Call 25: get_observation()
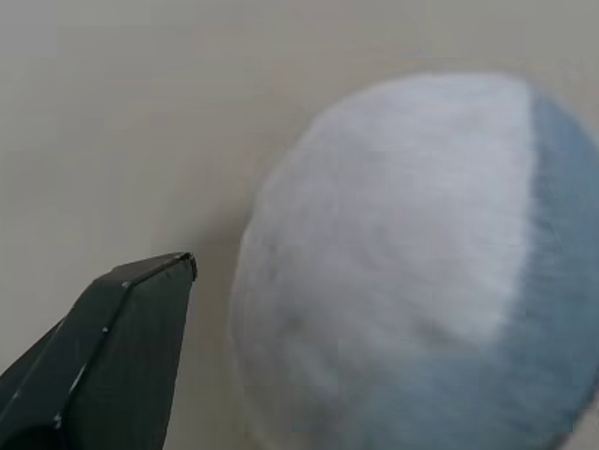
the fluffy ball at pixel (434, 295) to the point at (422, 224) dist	1 centimeter.
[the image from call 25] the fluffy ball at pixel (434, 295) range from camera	7 centimeters.
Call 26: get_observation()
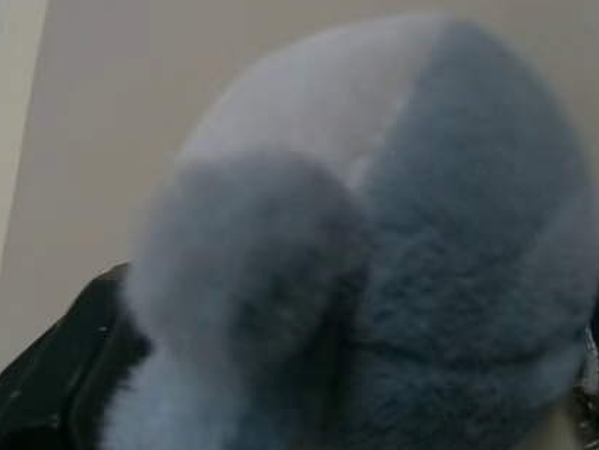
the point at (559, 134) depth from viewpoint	8 centimeters.
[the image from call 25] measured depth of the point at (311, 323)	8 centimeters.
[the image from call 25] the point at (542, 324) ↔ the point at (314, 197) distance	4 centimeters.
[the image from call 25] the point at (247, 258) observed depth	9 centimeters.
